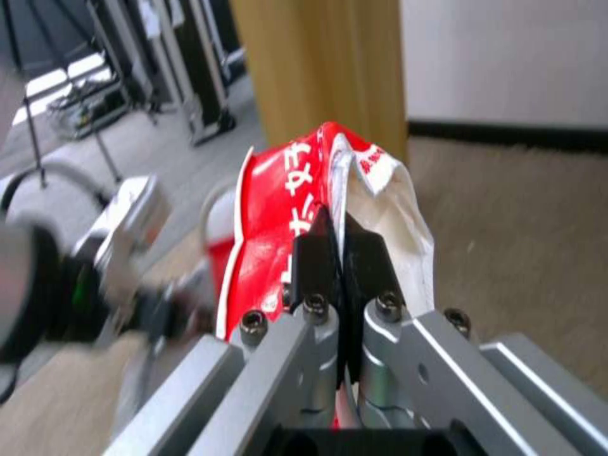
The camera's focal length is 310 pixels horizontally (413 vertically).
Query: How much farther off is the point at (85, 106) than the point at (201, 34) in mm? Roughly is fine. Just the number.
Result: 1038
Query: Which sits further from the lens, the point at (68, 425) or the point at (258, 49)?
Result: point at (68, 425)
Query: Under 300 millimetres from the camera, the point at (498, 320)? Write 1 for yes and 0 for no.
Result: 0
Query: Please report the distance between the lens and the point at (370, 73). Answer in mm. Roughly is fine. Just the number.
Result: 540
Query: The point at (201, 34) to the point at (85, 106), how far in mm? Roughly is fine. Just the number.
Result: 1632
